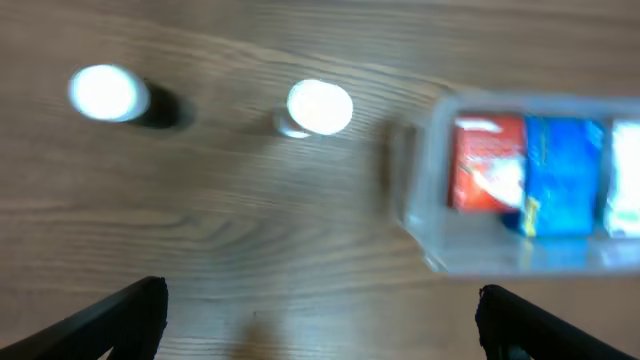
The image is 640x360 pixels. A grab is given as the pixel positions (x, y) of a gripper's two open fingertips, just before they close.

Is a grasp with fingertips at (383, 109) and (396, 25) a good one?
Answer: No

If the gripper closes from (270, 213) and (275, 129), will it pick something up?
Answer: No

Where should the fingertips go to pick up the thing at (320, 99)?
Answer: [[290, 70], [331, 153]]

